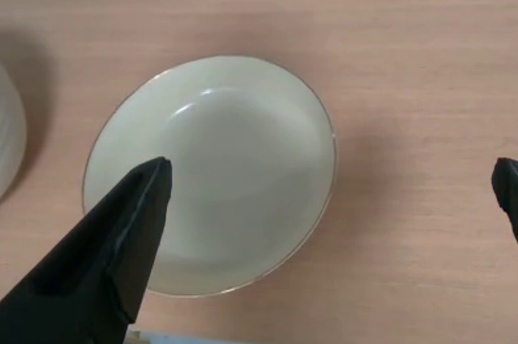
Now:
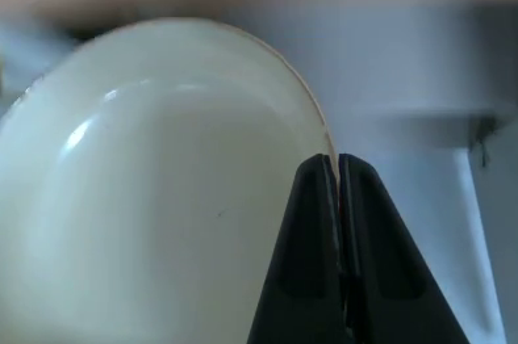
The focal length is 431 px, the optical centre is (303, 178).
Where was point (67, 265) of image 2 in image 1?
out of view
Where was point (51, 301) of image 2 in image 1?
out of view
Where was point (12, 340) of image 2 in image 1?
out of view
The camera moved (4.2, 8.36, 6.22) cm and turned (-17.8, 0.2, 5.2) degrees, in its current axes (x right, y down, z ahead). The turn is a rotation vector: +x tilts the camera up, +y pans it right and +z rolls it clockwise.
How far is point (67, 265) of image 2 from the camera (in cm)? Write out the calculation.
In image 1: out of view, so can't triangulate
Depth by eye ≈ 16.8 cm
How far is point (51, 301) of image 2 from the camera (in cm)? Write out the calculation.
In image 1: out of view, so can't triangulate
Depth by eye ≈ 16.3 cm
